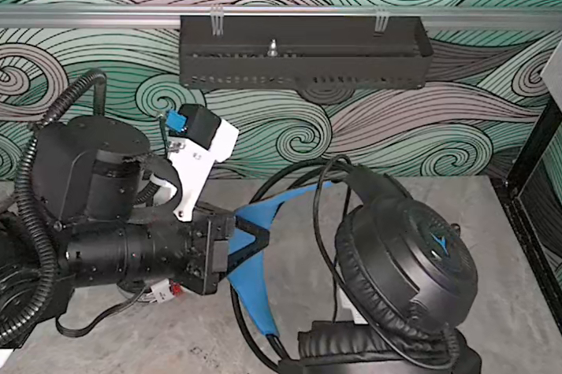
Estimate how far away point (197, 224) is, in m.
0.449
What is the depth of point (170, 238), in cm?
44.9
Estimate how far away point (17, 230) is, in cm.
40.6
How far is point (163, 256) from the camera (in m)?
0.444
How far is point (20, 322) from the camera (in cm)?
34.1
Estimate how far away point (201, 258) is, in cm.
44.6
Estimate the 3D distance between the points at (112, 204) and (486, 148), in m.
1.091
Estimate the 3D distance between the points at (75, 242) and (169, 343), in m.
0.625
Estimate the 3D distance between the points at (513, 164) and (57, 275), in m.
1.182
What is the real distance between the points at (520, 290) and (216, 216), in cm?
85.9
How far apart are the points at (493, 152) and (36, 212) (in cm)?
113.4
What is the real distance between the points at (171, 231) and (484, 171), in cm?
105.4
